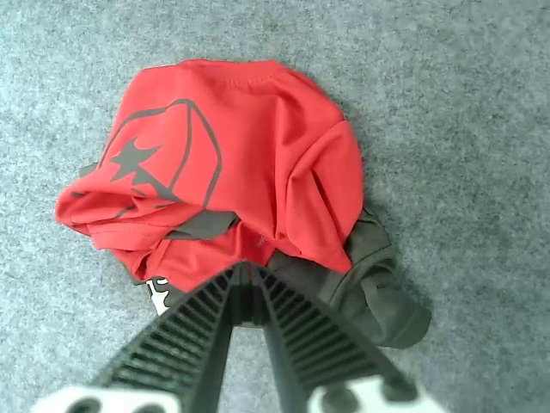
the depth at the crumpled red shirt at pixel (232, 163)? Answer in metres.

Around 0.220 m

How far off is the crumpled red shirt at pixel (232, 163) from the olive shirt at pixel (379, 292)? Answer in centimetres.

Around 12.7 cm

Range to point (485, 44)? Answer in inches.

Around 11.1 in

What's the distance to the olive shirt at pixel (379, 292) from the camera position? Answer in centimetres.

Around 25.4 cm

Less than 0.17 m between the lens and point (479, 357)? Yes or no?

No

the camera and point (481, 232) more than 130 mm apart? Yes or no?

Yes

